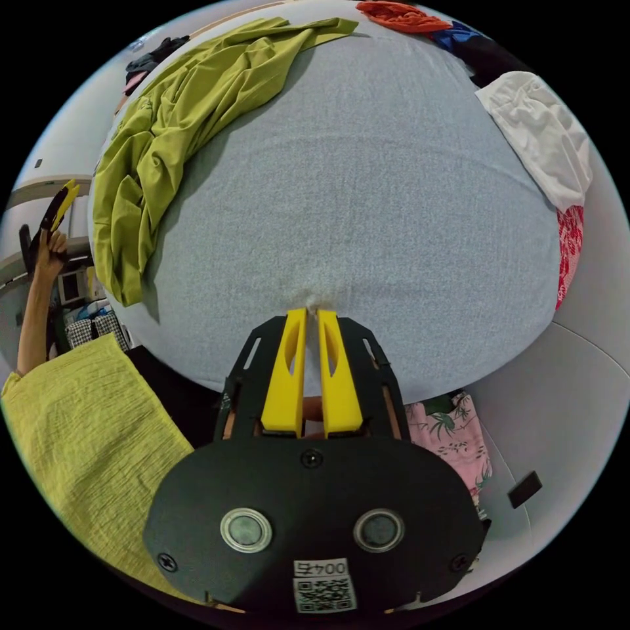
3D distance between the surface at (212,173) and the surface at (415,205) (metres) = 0.294
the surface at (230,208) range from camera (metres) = 0.214
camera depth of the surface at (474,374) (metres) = 0.234
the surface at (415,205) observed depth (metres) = 0.182
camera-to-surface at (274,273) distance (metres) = 0.236
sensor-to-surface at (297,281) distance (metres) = 0.234
